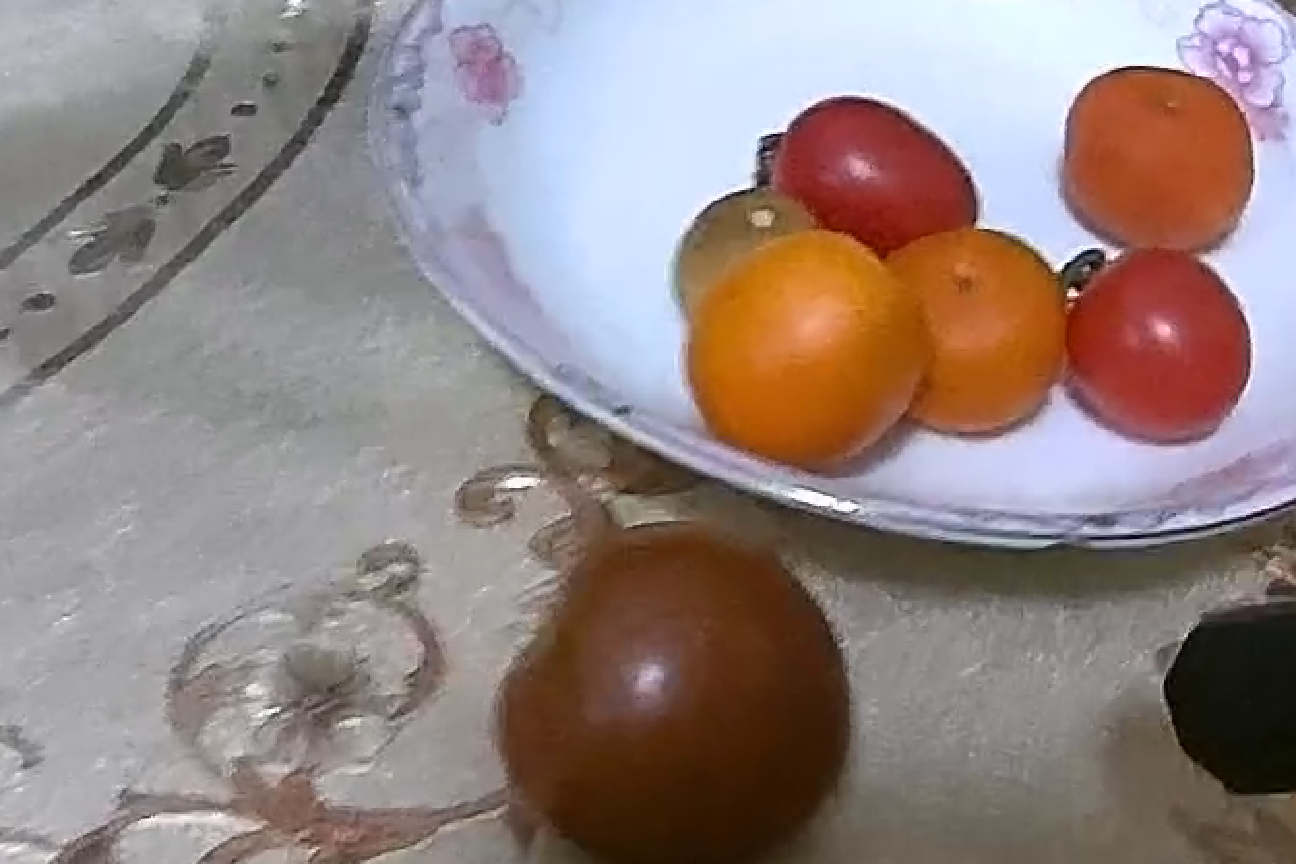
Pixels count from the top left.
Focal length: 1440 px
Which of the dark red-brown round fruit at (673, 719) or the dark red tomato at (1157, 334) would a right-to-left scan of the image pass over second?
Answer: the dark red-brown round fruit
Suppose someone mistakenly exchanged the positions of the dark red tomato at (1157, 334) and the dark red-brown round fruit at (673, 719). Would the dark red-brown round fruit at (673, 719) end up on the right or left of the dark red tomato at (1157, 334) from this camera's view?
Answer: right
